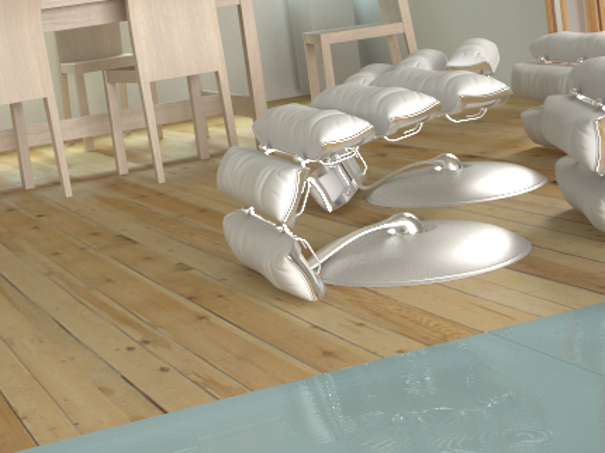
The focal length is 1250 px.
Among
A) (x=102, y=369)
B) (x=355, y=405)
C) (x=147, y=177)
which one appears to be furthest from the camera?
(x=147, y=177)

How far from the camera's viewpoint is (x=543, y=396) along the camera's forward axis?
79.3 inches

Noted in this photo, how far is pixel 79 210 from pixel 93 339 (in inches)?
69.6

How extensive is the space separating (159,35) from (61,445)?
9.49 feet

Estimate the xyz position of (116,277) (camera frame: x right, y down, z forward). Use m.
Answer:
(-0.48, 0.13, 3.22)

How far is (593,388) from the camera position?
202cm

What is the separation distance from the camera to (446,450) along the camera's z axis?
6.04 feet

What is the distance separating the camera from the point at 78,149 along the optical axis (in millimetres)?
6253

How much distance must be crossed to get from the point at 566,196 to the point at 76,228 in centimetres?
160

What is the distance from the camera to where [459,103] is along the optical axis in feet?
8.96

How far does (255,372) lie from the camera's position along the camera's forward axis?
231 centimetres

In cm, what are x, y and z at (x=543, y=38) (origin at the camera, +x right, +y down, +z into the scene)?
(82, -64, 431)

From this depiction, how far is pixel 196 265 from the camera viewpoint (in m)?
3.25

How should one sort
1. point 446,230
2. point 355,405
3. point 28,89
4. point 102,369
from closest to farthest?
point 355,405, point 102,369, point 446,230, point 28,89

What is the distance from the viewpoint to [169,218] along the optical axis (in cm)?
397

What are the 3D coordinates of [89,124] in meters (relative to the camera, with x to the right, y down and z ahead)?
(-0.94, -0.45, 5.42)

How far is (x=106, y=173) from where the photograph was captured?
5219 mm

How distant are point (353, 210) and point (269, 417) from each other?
1707 mm

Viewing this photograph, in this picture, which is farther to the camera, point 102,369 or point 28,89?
point 28,89

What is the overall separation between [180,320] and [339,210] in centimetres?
111

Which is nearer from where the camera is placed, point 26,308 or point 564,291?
point 564,291

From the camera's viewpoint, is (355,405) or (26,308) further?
(26,308)

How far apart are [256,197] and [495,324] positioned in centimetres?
61
